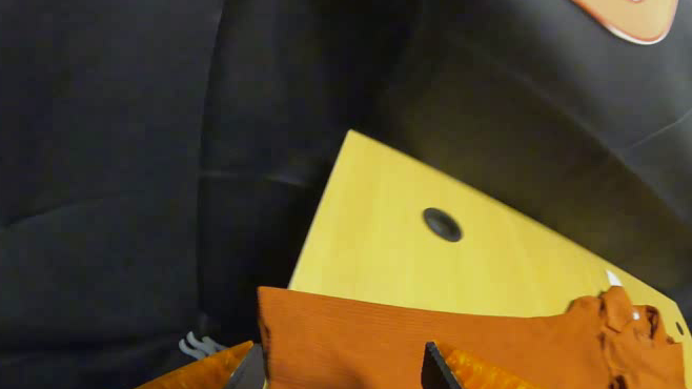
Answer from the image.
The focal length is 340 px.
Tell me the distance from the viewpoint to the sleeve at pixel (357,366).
7.1 in
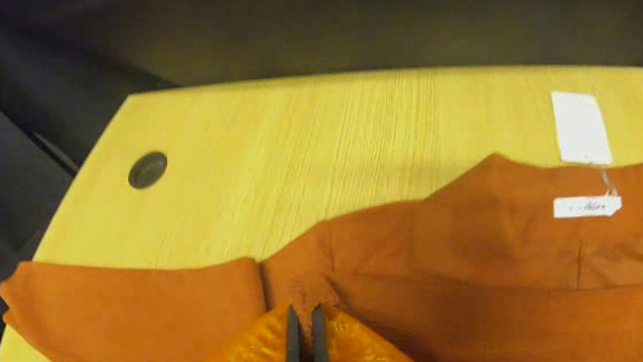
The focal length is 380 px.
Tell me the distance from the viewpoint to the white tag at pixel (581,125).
10.6 in
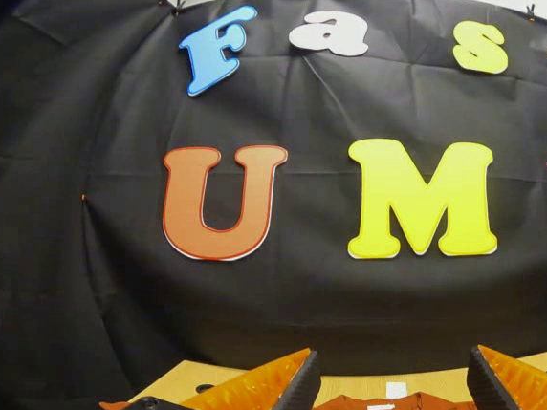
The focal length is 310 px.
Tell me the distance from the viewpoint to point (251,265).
27.2 in
